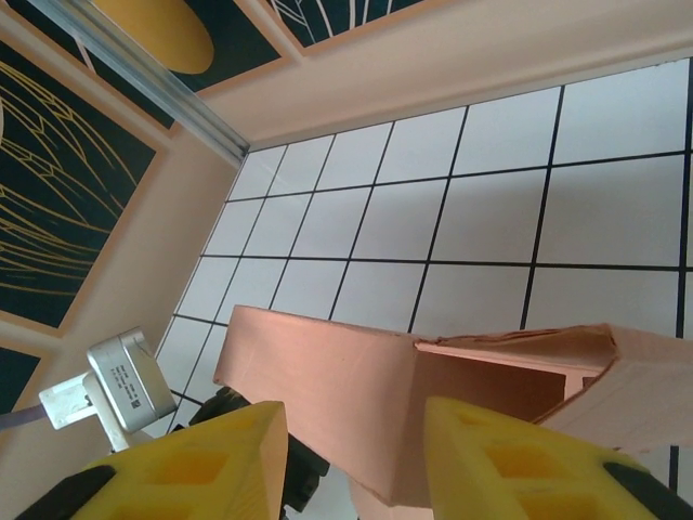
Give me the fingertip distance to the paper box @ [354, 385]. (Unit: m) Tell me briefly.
Close to 0.026 metres.
